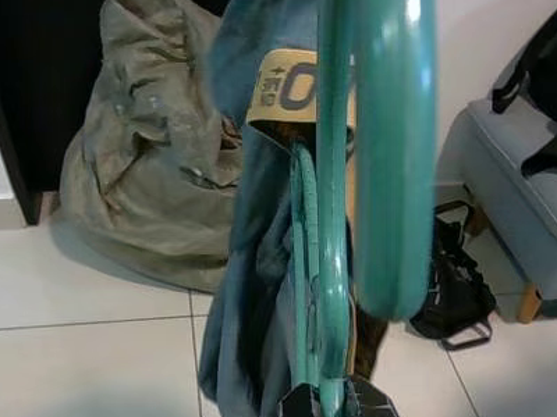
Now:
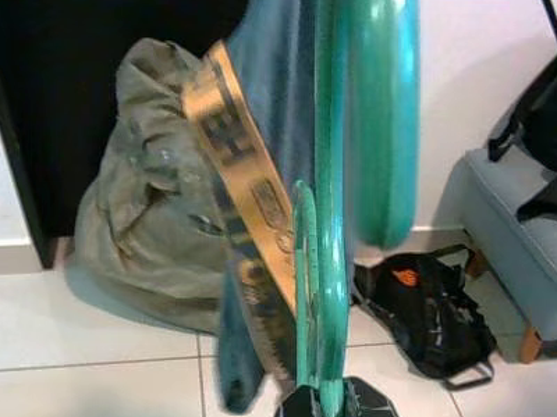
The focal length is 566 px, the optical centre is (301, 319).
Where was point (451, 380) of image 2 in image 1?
[449, 340]
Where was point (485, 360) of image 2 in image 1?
[483, 320]
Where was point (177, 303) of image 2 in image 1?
[168, 261]
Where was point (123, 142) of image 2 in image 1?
[108, 88]
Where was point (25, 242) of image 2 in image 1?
[8, 196]
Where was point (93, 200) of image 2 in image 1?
[79, 152]
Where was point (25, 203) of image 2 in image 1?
[7, 154]
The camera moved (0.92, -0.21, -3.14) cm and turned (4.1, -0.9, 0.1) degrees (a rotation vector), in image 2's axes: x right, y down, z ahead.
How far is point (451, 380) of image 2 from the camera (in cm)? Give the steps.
In image 1: (449, 340)
Lens distortion: small
With the camera's turn undone = (449, 340) rotated by (-4.1, 0.9, -0.1) degrees = (459, 381)
Disparity in x = 459 - 451 = 8 px, too small to triangulate
Depth ≈ 126.3 cm
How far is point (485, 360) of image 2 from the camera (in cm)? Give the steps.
In image 1: (483, 320)
Lens distortion: small
With the camera's turn undone = (483, 320) rotated by (-4.1, 0.9, -0.1) degrees = (493, 360)
Disparity in x = 493 - 485 = 8 px, too small to triangulate
Depth ≈ 129.1 cm
